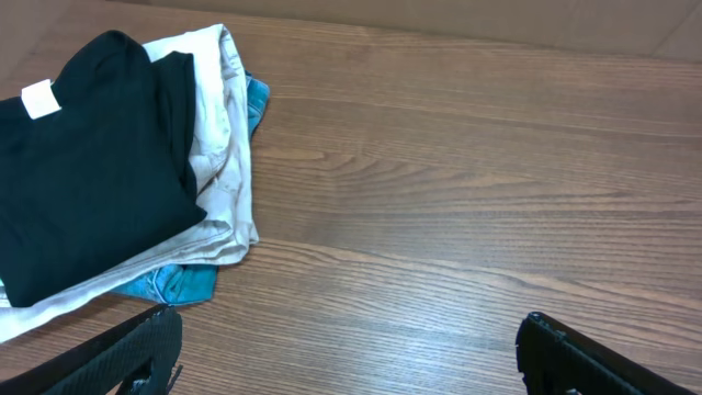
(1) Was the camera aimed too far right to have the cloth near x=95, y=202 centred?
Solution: Yes.
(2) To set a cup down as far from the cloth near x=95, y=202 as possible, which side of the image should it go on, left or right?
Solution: Right.
